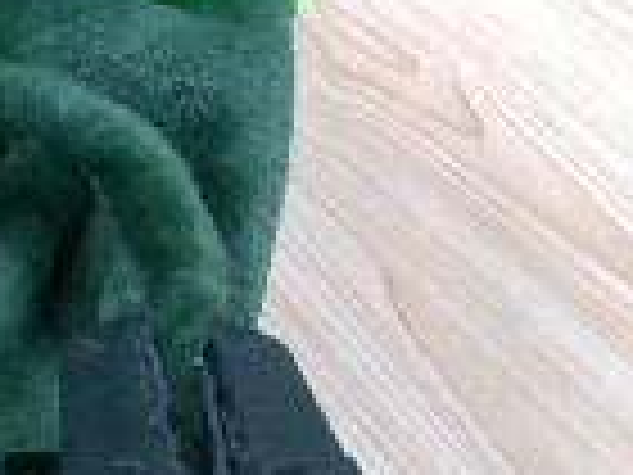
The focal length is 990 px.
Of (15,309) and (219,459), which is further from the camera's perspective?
(15,309)

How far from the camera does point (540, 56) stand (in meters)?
0.291

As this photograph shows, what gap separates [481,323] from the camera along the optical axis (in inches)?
9.59

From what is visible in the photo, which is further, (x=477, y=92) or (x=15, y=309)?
(x=477, y=92)

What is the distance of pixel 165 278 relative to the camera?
4.05 inches

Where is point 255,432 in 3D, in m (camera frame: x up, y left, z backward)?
(-0.016, 0.005, -0.082)

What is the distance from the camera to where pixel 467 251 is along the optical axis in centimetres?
25.4

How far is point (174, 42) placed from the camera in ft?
0.359

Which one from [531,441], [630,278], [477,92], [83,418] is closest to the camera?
[83,418]

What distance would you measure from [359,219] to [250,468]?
17.7 centimetres

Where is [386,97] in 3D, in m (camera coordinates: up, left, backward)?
(0.036, -0.017, -0.275)

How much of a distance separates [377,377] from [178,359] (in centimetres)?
13.4

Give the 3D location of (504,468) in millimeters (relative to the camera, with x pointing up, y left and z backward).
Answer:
(-51, -40, -226)

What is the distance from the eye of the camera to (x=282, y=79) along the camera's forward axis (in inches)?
4.65

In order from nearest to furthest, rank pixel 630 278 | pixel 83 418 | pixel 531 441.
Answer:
pixel 83 418, pixel 531 441, pixel 630 278

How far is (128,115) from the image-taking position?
9.8 centimetres

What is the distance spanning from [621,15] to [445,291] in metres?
0.107

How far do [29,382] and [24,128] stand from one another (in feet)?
0.096

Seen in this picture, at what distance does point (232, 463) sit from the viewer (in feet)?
0.268

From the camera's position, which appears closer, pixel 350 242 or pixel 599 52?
pixel 350 242

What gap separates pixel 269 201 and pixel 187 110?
15 millimetres

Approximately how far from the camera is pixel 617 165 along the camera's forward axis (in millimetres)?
275
